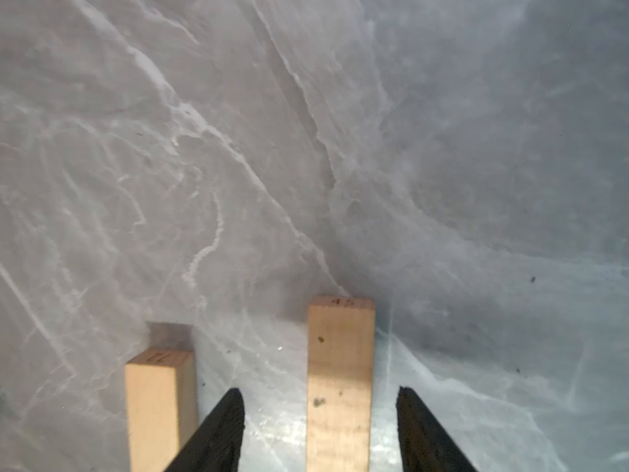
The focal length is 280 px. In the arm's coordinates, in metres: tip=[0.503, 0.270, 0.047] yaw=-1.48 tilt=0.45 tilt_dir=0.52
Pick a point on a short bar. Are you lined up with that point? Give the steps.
Short bar: pixel (340, 338)
Where the gripper would land: (323, 382)
Error right in the picture ≈ 0.007 m
Error up in the picture ≈ 0.016 m
Picture right, in the arm's axes = (cos(yaw), sin(yaw)) = (cos(-1.48), sin(-1.48)) = (0.091, -0.996)
Picture up, in the arm's axes = (-sin(yaw), cos(yaw)) = (0.996, 0.091)
Move = error right × picture right + error up × picture up = 0.007 × (0.091, -0.996) + 0.016 × (0.996, 0.091) = (0.017, -0.006) m
Goal = tip + move = (0.503, 0.270) + (0.017, -0.006) = (0.520, 0.264) m
Distance to move = √(0.017² + (-0.006)²) = 0.018 m
Lined up (within 0.02 m)? 0.018 < 0.02, so yes
